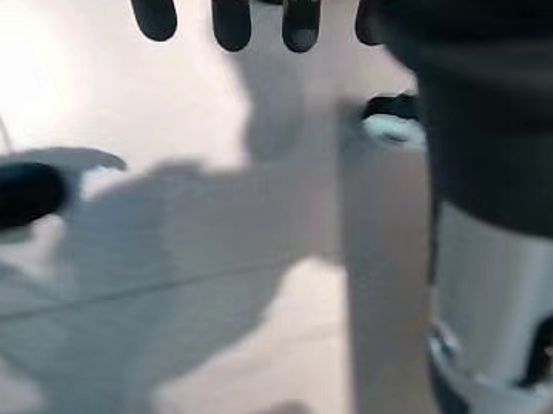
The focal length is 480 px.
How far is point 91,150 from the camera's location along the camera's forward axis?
556mm

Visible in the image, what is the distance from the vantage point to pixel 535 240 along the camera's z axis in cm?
8.4

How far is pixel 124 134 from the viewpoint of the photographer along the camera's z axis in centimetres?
57.0

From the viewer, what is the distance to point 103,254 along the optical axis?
1.870 feet

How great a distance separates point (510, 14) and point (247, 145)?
22.96 inches

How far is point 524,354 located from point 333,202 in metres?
0.607

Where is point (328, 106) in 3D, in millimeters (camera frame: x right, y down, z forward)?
(76, -145, 693)

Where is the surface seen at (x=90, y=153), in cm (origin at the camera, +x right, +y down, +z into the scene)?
(-21.4, -6.2, 55.6)

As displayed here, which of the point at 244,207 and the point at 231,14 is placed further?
the point at 244,207

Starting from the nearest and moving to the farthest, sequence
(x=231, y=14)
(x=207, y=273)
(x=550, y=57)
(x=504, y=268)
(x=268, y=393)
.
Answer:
(x=550, y=57) → (x=504, y=268) → (x=231, y=14) → (x=207, y=273) → (x=268, y=393)

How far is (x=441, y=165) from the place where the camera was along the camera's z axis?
0.086m

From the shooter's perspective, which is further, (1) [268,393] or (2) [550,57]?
(1) [268,393]

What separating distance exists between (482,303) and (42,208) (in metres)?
0.510

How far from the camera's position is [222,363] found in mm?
662

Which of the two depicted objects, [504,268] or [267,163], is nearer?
[504,268]

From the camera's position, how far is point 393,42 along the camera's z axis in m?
0.077

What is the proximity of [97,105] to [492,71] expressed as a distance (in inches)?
21.75

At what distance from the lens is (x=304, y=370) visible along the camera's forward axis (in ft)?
2.411

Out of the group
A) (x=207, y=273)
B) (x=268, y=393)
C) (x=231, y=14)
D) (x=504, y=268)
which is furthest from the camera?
(x=268, y=393)

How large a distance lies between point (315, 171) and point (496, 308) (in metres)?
0.599

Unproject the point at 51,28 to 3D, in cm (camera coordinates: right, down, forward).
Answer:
(-24.7, -19.7, 53.3)

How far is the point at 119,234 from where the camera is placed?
576 millimetres

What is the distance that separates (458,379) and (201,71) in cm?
53.6
